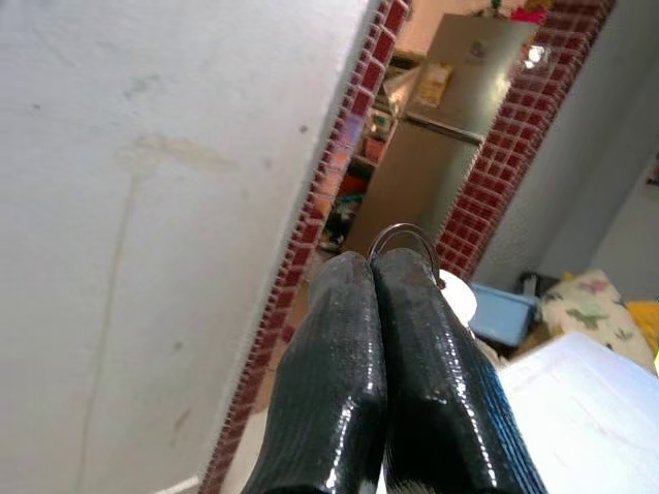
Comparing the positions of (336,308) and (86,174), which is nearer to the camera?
(336,308)

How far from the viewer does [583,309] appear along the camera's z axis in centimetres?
133.1

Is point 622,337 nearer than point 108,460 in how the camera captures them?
No

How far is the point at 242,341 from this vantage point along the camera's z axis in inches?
33.23

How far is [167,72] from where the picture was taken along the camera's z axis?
51.3 cm

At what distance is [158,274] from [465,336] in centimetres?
64.0

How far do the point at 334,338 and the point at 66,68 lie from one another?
51.4 cm

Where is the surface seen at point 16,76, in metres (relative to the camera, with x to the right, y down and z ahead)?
(-0.315, -0.171, 0.419)

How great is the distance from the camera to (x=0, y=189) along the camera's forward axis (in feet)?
1.498

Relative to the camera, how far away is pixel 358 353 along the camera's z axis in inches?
2.38

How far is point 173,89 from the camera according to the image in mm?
526

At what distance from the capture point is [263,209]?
72.8cm

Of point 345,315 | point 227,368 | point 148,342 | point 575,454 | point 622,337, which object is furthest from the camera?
point 622,337

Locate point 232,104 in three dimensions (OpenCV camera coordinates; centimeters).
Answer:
(-13.7, -20.2, 59.2)

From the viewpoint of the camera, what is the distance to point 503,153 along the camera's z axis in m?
1.421

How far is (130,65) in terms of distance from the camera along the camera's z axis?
1.580 ft

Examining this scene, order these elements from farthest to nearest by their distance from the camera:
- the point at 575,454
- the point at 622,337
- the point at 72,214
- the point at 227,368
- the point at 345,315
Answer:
the point at 622,337
the point at 227,368
the point at 72,214
the point at 575,454
the point at 345,315

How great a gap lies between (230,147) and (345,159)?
225mm

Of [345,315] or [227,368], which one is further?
[227,368]

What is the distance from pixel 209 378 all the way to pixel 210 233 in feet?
1.072

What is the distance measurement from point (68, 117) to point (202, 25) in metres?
0.193

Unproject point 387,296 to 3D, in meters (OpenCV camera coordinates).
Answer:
(0.011, 0.009, 0.076)

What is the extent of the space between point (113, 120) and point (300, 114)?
29.0cm
